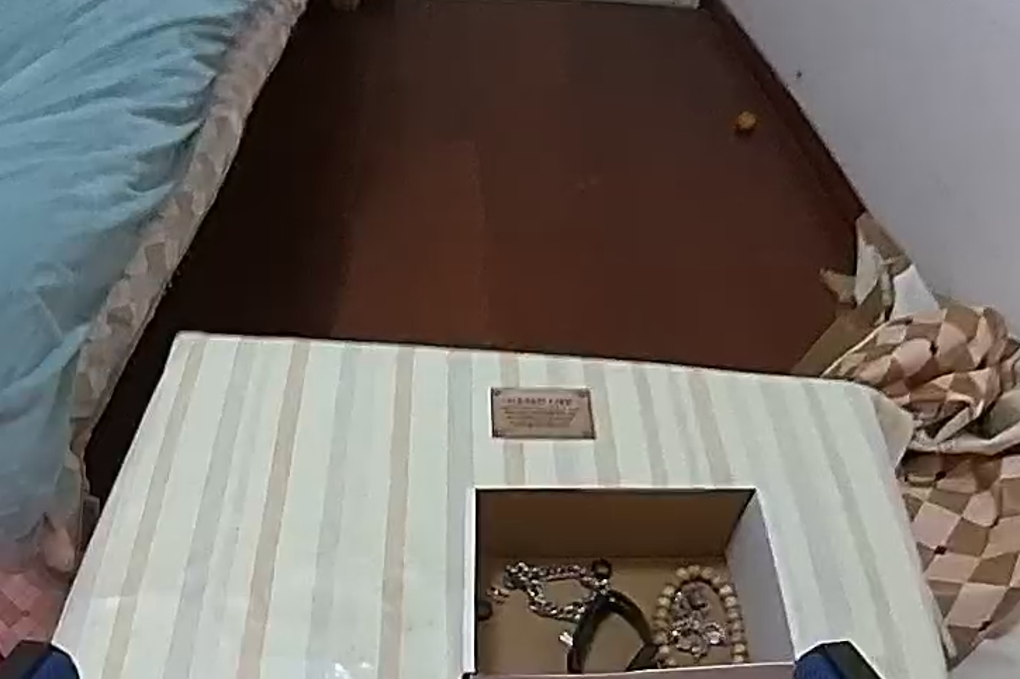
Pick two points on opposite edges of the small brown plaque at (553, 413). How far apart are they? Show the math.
Real size: about 7.5 cm
Endpoints: (489, 412), (591, 414)
Apparent size = sqrt((591 - 489)^2 + (414 - 412)^2) = 102 px
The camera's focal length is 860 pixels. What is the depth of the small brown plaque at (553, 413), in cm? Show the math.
Depth = focal length * real size / apparent size = 860 * 7.5 / 102 = 63.2 cm
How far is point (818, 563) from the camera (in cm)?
53.6
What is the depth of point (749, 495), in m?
0.497
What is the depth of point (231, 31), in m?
0.987
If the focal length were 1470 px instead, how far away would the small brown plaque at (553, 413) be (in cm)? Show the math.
Depth = focal length * real size / apparent size = 1470 * 7.5 / 102 = 108.1 cm
